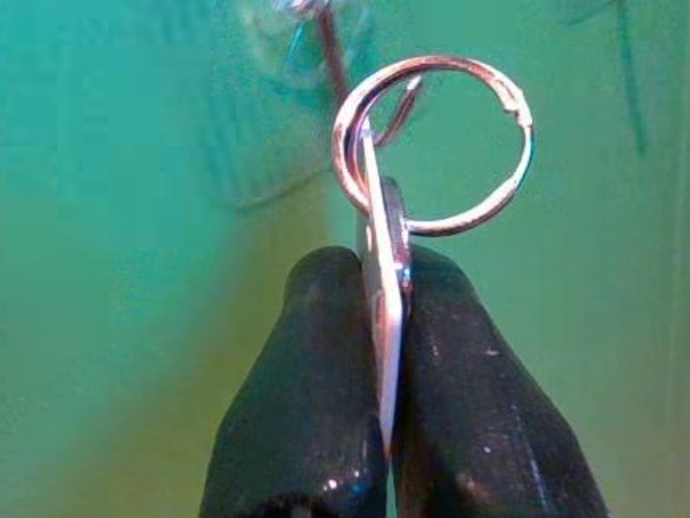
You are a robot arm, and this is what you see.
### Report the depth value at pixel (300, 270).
Approx. 3.9in

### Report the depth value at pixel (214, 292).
Approx. 4.7in

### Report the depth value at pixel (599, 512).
Approx. 2.4in

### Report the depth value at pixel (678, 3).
Approx. 7.9in

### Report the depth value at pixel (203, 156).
Approx. 4.3in

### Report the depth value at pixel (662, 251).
Approx. 9.7in

